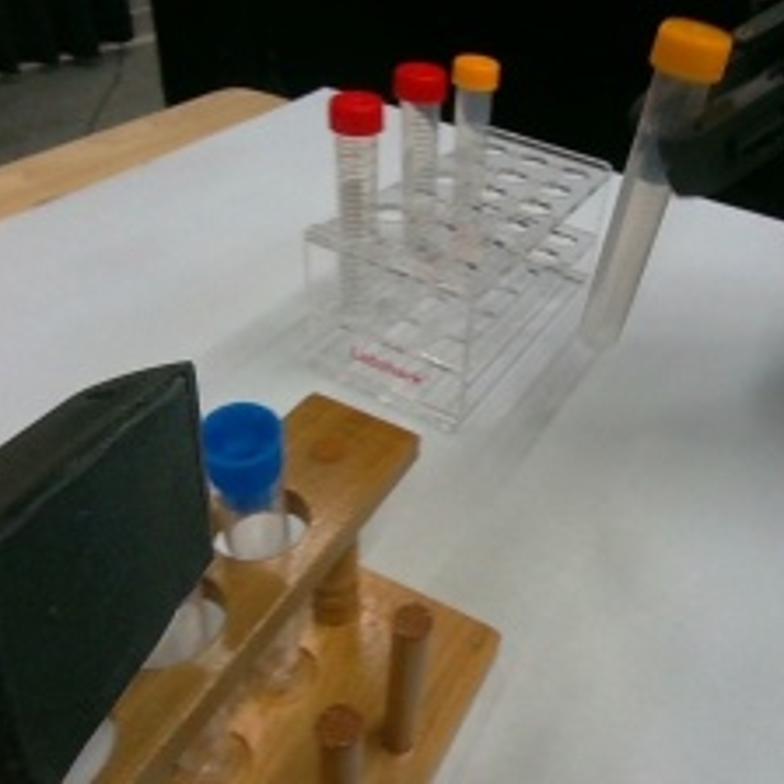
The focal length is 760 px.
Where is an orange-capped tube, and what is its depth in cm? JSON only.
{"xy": [694, 43], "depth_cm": 21.2}
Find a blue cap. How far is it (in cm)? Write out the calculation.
Position in the image: (243, 425)
Edges: (243, 404), (243, 509)
Span in pixels = 509 - 404 = 105 px
Real span ≈ 2.1 cm
Depth = focal length * real span / span in pixels = 760 * 2.1 / 105 = 15.2 cm
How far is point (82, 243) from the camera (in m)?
0.417
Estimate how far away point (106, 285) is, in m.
0.388
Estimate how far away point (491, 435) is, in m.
0.335
